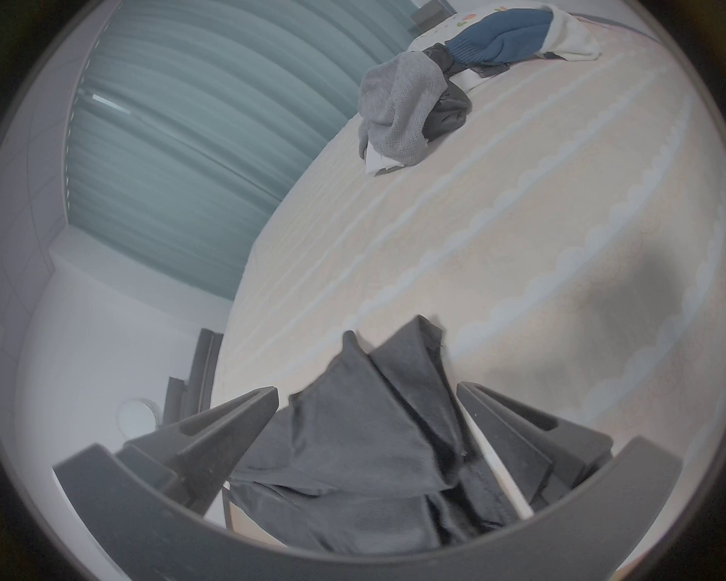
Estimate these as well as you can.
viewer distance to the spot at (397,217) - 0.228 metres
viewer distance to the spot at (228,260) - 1.802 metres
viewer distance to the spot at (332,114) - 0.982 metres
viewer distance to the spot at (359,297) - 0.227 metres
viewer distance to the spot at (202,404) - 1.478 metres
